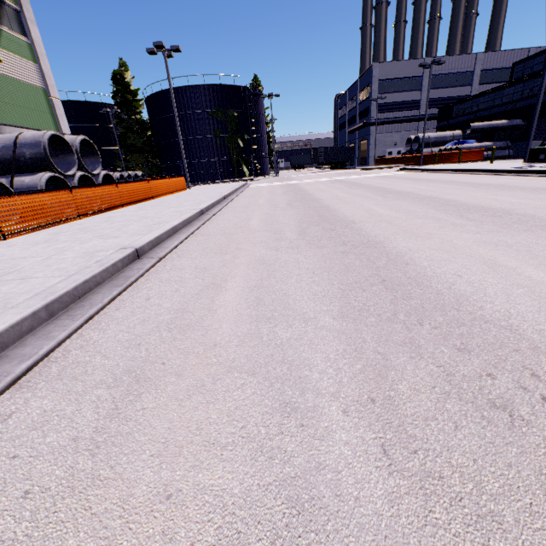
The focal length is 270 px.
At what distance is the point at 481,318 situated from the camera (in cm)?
253

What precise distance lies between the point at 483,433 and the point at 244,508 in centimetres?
133

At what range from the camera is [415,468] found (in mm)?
1368

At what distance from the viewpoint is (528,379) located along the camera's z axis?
183 centimetres

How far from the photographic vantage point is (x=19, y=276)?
13.2 ft

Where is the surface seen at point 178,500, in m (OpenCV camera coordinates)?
(-0.46, 1.10, 1.32)

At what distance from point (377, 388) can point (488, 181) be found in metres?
15.3

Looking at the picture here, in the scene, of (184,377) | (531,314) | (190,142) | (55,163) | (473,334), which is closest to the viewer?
(184,377)

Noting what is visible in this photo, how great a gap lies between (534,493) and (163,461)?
181 centimetres

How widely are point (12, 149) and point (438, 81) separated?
55.8 m

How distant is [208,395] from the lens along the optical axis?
1.93m

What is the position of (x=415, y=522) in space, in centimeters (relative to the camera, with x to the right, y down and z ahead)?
(61, 107, 117)

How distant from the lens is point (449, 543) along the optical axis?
1.10 meters

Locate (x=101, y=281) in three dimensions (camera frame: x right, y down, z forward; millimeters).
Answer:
(-2504, 131, 3996)

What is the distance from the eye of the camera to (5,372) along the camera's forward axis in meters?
2.25

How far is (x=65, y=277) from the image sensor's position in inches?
150

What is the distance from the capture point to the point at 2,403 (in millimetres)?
2029

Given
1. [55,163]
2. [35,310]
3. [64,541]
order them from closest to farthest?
[64,541] → [35,310] → [55,163]

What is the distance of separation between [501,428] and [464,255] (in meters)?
3.20

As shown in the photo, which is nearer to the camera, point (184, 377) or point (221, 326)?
point (184, 377)

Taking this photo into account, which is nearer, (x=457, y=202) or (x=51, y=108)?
(x=457, y=202)

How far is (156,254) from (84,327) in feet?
8.15

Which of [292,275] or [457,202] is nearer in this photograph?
[292,275]
